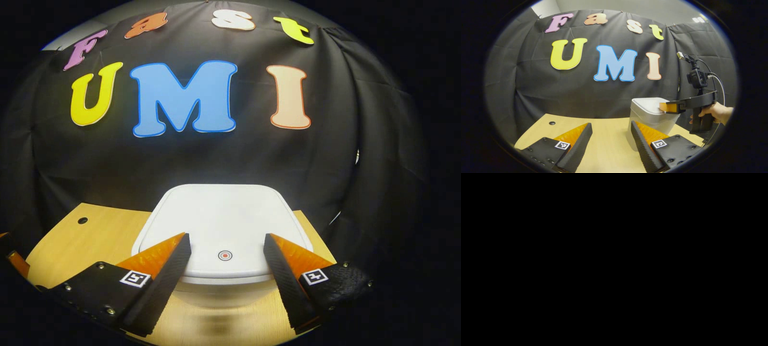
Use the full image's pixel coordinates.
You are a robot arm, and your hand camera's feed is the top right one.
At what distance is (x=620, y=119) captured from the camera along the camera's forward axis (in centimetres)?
75.6

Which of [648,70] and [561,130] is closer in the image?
[561,130]

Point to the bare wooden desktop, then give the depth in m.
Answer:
(605,147), 0.373 m

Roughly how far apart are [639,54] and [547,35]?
0.968m

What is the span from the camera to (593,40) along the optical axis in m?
0.624

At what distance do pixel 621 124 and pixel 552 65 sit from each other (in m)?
0.837

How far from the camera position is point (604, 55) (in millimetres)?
645

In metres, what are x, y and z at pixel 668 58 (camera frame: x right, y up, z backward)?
(0.659, 0.381, -0.823)

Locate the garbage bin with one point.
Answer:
[650, 118]

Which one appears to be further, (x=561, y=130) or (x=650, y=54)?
(x=650, y=54)

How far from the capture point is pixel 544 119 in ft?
1.752

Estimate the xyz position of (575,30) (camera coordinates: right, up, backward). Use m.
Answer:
(-0.350, 0.597, -0.571)

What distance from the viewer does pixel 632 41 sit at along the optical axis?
70.4 centimetres

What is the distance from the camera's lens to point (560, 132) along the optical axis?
0.438m

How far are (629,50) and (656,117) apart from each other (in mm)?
643

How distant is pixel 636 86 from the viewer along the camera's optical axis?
0.766 m

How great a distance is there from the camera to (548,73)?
1.866ft

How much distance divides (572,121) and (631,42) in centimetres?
99.2

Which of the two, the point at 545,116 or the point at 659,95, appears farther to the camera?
the point at 659,95
